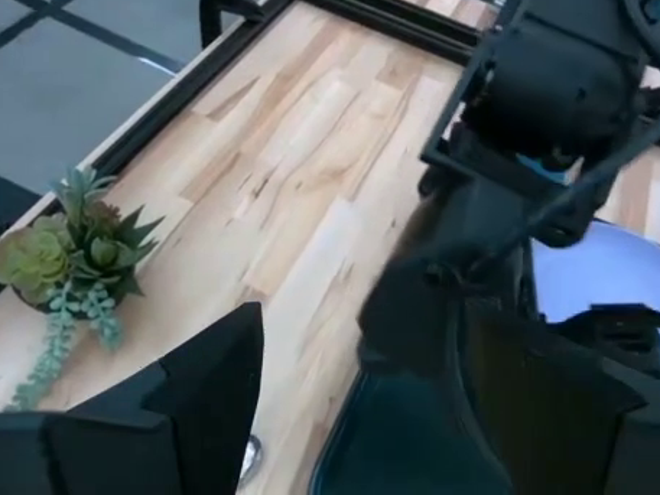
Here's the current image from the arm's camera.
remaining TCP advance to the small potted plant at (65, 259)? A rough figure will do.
10 in

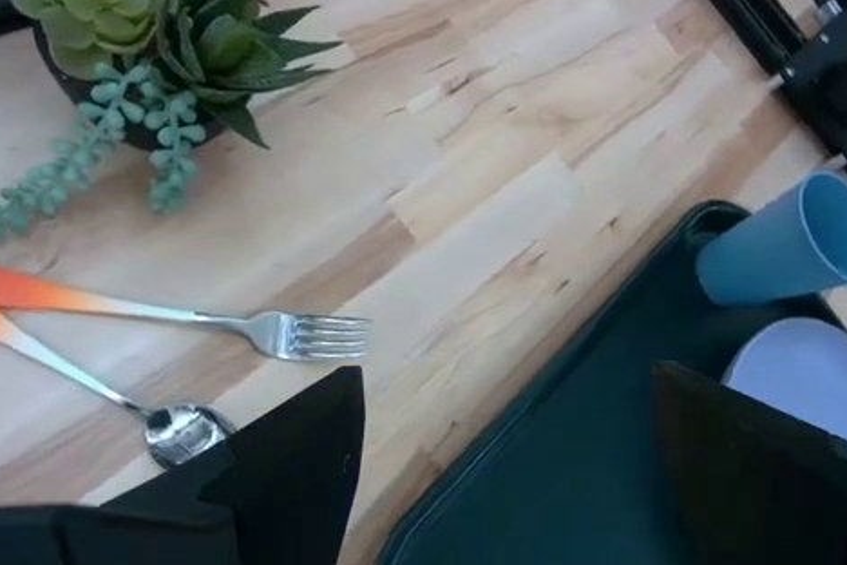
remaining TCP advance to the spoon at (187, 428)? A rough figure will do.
6 in

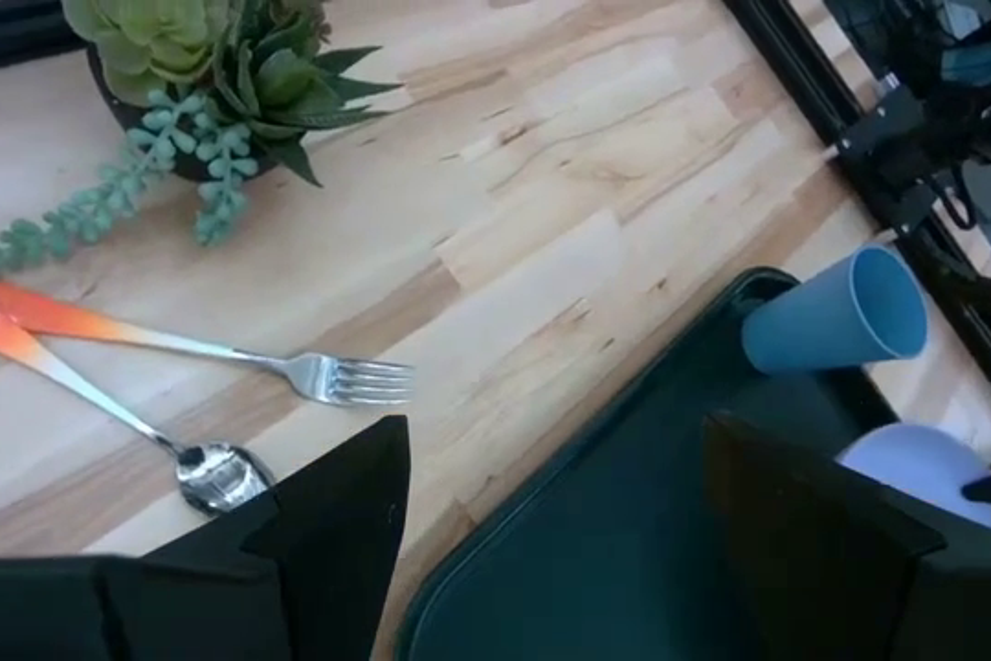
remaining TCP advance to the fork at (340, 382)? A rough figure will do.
8 in

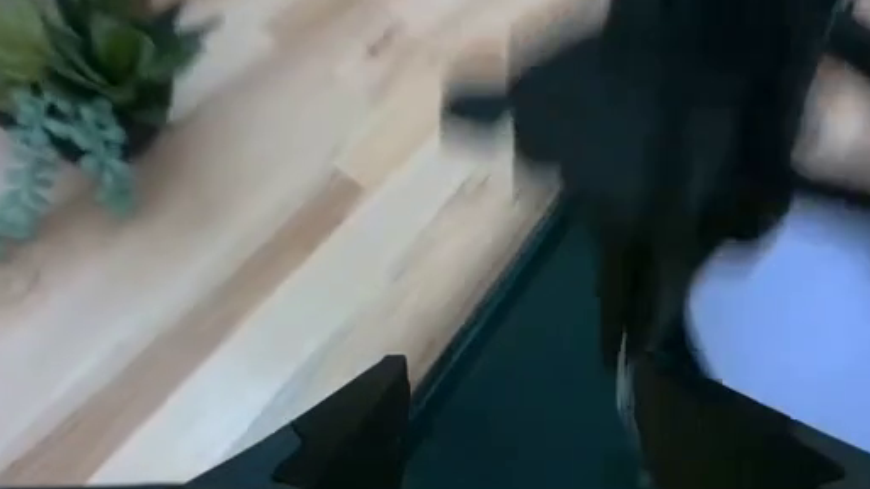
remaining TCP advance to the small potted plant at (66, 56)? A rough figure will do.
8 in

